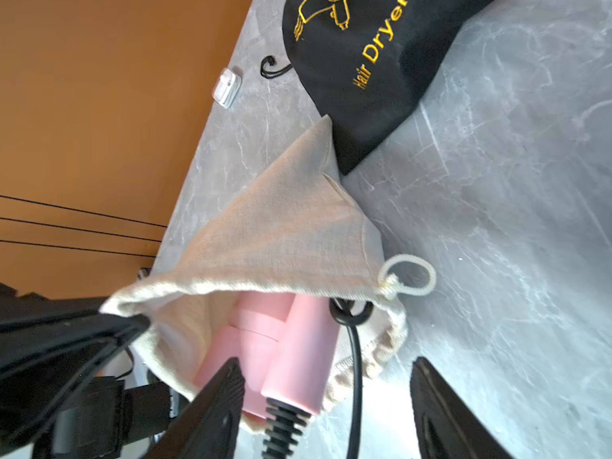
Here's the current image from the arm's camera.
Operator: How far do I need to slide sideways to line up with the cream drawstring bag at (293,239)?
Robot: left 2.1 centimeters
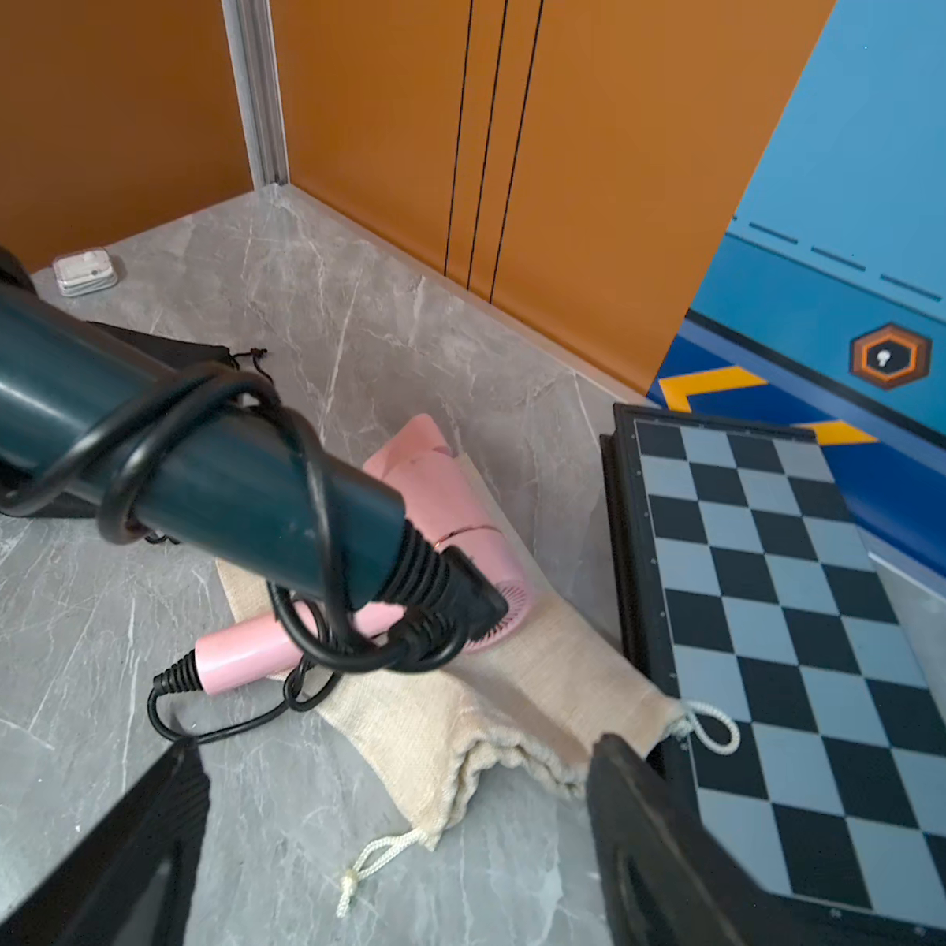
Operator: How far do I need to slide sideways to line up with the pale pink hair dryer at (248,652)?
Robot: left 8.7 centimeters
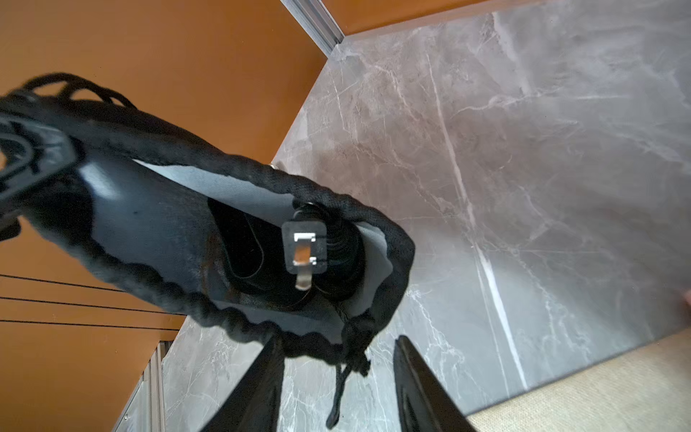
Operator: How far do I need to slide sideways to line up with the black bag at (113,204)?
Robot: left 10.1 centimeters
